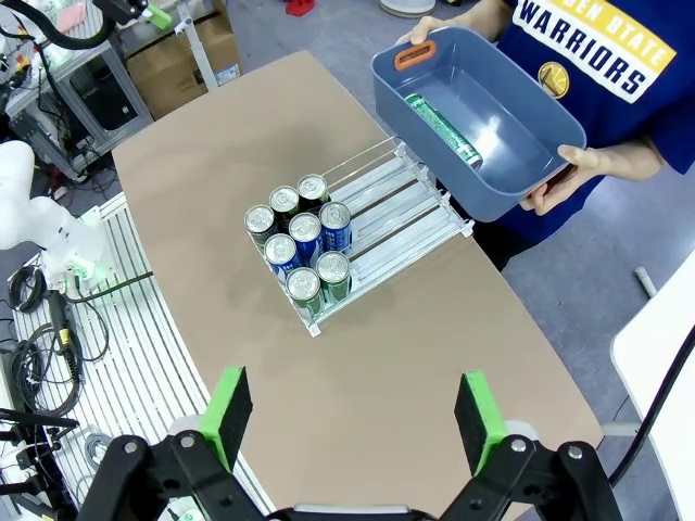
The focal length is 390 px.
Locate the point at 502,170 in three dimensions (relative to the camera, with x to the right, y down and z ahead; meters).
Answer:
(0.242, -0.153, 0.561)

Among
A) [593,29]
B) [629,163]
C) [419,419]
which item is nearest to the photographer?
[593,29]

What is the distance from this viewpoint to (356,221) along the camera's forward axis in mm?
774

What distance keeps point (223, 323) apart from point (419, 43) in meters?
0.605

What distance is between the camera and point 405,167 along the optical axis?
32.19 inches

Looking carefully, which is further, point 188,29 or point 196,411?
point 188,29

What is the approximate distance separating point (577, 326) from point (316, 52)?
6.809ft

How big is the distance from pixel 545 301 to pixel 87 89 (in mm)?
2781

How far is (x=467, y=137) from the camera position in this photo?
0.585m

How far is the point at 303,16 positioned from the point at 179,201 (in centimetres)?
211.0

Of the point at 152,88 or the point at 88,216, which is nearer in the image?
the point at 88,216

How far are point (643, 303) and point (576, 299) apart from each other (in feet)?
1.490

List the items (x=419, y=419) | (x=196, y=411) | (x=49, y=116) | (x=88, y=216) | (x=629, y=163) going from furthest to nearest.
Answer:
(x=49, y=116) → (x=88, y=216) → (x=196, y=411) → (x=419, y=419) → (x=629, y=163)

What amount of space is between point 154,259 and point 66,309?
36.2cm

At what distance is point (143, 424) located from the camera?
0.767 meters

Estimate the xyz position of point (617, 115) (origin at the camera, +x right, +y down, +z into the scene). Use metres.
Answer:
(0.437, -0.248, 0.488)

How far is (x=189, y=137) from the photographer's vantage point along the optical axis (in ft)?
2.841

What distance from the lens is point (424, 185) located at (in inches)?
31.54

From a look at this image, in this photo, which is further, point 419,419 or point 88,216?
point 88,216

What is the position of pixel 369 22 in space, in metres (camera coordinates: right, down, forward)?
(0.154, -1.621, 2.206)

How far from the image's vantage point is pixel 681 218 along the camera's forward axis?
5.811 ft

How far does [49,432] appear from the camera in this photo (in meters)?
0.734

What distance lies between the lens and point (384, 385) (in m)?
0.670
